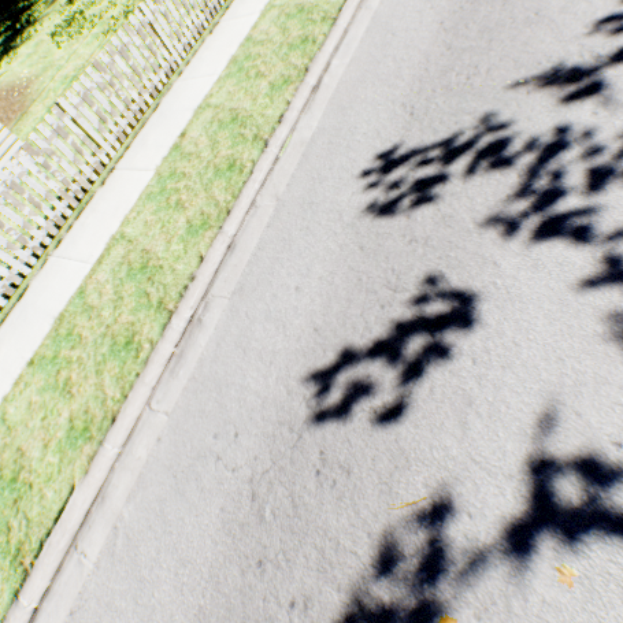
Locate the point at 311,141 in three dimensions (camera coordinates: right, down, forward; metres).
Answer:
(-0.02, -2.23, 5.52)

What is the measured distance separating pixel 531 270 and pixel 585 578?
6.70 ft

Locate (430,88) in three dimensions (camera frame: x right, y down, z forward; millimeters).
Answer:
(1410, -2690, 5140)

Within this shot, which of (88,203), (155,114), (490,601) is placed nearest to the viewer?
(490,601)

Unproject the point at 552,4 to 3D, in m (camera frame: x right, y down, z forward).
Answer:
(2.79, -3.59, 5.03)

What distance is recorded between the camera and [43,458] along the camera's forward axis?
455cm

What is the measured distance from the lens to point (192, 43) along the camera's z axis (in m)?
8.20

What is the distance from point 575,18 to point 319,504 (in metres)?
5.62

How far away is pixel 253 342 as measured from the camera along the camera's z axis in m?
4.39

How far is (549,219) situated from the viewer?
3851mm

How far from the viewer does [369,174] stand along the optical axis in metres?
4.87

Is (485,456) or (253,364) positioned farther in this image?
(253,364)

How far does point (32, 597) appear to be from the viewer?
153 inches

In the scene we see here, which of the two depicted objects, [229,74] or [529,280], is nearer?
[529,280]

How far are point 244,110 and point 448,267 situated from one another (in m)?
4.15

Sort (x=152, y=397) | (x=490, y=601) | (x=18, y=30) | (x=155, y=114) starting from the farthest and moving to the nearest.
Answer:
(x=18, y=30)
(x=155, y=114)
(x=152, y=397)
(x=490, y=601)

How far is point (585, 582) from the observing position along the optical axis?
9.22 ft

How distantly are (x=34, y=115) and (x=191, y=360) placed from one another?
9803mm

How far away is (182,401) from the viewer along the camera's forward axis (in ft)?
14.4

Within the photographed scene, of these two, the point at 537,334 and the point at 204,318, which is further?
the point at 204,318

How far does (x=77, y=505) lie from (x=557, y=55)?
21.7 ft

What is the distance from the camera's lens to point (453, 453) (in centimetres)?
332

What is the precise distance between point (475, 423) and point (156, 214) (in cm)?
468
